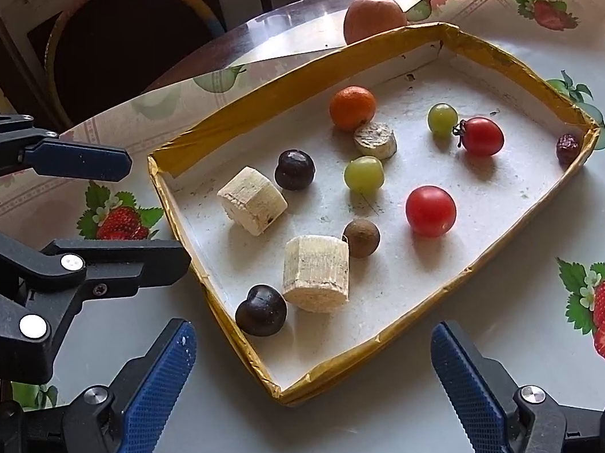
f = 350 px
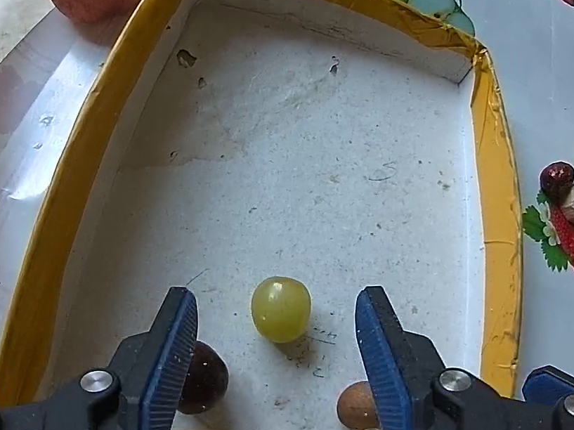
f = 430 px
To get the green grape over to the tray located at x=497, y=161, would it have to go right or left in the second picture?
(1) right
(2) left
1
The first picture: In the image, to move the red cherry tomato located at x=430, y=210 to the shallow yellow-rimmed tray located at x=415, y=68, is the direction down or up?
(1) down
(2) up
2
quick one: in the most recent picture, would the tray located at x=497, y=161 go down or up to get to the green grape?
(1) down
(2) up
1
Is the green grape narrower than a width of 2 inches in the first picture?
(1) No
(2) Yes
2
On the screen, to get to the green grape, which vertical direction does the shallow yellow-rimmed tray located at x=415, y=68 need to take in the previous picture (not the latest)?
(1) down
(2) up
1
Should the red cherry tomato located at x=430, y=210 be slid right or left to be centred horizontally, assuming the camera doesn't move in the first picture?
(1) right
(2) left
2
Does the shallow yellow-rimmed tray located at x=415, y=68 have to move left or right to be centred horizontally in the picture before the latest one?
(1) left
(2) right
1
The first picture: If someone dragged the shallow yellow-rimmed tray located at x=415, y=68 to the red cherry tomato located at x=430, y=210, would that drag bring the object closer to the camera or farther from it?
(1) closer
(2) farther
1
